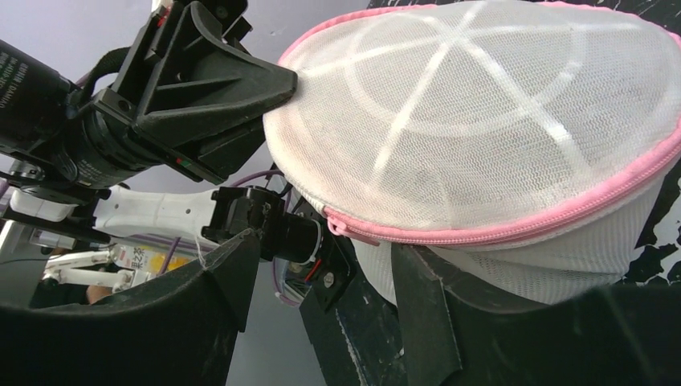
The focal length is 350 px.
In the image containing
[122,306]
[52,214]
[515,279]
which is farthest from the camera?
[52,214]

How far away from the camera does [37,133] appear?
0.683 feet

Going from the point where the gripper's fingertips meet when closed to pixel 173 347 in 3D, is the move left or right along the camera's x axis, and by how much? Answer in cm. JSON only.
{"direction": "left", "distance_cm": 2.7}

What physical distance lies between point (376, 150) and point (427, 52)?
44 mm

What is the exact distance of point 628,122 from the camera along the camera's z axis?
99mm

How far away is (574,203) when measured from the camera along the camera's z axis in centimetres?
9.7

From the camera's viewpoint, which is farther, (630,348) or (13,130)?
(13,130)

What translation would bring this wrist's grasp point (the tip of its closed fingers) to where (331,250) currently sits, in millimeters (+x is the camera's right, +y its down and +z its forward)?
(-5, 53, 307)

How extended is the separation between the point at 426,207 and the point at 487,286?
36 mm

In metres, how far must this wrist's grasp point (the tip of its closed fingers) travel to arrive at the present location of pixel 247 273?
0.035

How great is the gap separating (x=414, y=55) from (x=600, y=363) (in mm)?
122

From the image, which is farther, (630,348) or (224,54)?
(224,54)

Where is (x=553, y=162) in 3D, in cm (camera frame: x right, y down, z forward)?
(6.3, -1.0, 10.2)

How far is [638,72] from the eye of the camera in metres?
0.104

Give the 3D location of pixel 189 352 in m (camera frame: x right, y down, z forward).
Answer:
(-0.035, 0.035, 0.079)

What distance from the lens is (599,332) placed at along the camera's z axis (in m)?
0.036

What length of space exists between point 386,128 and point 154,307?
0.092 m

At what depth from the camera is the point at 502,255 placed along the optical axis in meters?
0.118

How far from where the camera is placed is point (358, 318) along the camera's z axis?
1.230 feet

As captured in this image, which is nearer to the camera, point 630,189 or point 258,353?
point 630,189

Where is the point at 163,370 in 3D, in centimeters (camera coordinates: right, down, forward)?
(-3.4, 3.4, 6.7)

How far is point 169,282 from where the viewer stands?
0.285ft

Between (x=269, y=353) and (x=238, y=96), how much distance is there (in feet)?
1.450

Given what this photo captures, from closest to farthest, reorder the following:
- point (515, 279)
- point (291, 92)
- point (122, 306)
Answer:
1. point (122, 306)
2. point (515, 279)
3. point (291, 92)

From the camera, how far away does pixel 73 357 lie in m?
0.048

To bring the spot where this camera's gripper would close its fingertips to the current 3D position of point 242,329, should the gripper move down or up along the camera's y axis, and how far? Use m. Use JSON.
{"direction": "down", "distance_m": 0.030}

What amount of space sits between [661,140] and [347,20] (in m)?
0.138
